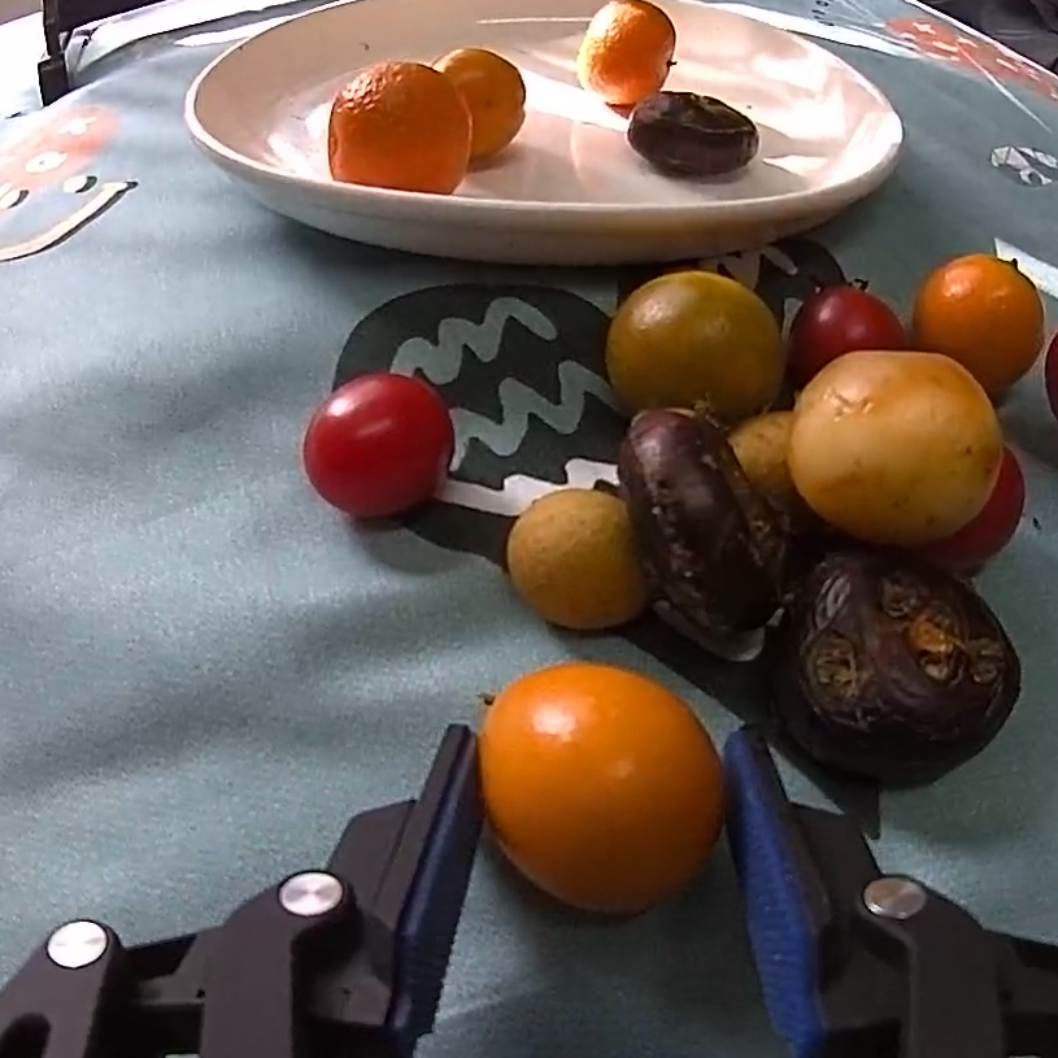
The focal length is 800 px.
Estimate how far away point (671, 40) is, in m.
0.262
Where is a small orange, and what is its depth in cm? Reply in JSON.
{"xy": [602, 775], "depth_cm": 10.1}
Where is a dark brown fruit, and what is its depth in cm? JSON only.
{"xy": [892, 670], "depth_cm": 12.1}
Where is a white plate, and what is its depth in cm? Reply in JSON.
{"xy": [574, 218], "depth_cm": 17.2}
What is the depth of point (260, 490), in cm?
16.2
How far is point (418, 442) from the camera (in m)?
0.151
